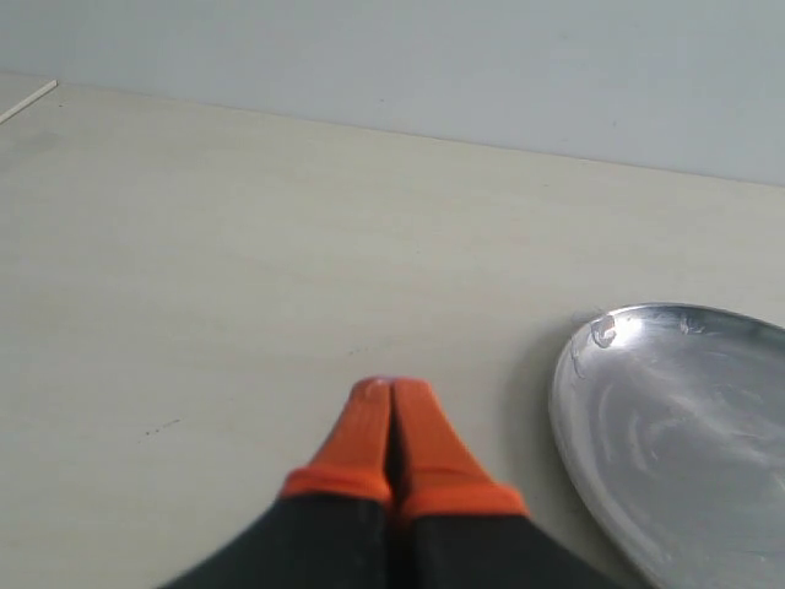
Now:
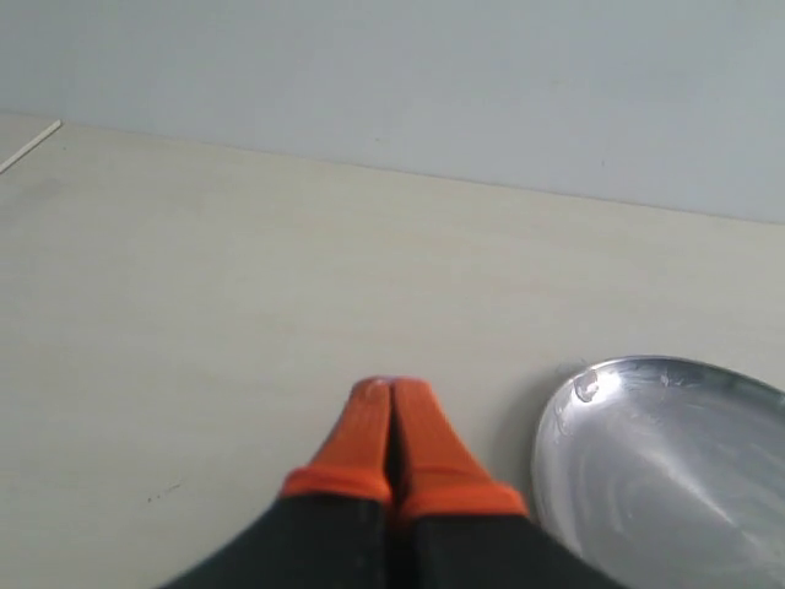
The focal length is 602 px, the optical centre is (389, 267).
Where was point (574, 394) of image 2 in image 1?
[591, 339]
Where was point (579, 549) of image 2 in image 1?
[602, 486]
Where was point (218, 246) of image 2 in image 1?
[219, 198]
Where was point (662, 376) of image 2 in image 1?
[682, 324]
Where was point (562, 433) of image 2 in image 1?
[579, 376]
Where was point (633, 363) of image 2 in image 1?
[651, 311]
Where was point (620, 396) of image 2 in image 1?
[638, 343]
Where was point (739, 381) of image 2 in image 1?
[763, 329]
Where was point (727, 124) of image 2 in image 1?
[743, 81]
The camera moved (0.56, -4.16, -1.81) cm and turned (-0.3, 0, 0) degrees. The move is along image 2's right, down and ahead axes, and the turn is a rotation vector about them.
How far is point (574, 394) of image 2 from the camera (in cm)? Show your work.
Same point in image 1: (591, 339)
Lens distortion: small
Without the rotation = (591, 339) rotated by (0.3, 0, 0) degrees = (591, 336)
Shift in y = 336 - 394 = -58 px
Pixels from centre = 336 - 267 = 69 px
Depth = (focal length * move down - pixels from centre * move ahead) / shift = (602 * (-4.16) - 69 * (-1.81)) / (-58) = (-2504.32 - (-124.89)) / (-58) = -2379.43 / (-58) = 41.0 cm
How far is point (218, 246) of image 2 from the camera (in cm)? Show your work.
Same point in image 1: (219, 198)
Lens distortion: small
Without the rotation = (219, 198) rotated by (0.3, 0, 0) degrees = (219, 195)
Shift in y = 195 - 246 = -51 px
Pixels from centre = 195 - 267 = -72 px
Depth = (focal length * move down - pixels from centre * move ahead) / shift = (602 * (-4.16) - (-72) * (-1.81)) / (-51) = (-2504.32 - 130.32) / (-51) = -2634.64 / (-51) = 51.7 cm
